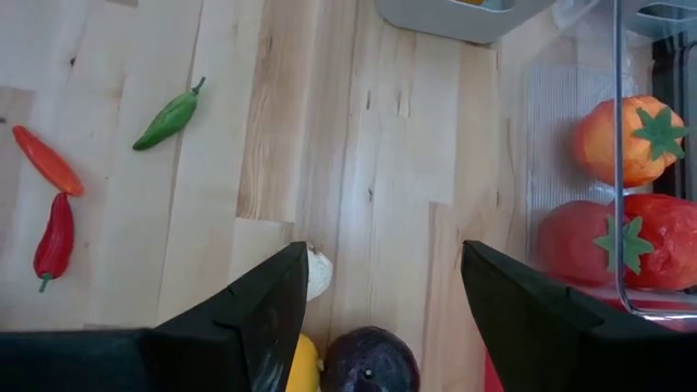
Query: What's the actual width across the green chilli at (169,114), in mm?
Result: 18 mm
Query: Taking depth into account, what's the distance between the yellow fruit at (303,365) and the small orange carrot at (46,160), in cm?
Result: 21.1 cm
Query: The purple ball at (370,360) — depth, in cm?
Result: 22.4 cm
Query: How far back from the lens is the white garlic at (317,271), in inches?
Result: 9.2 in
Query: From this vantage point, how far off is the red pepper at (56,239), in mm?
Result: 224 mm
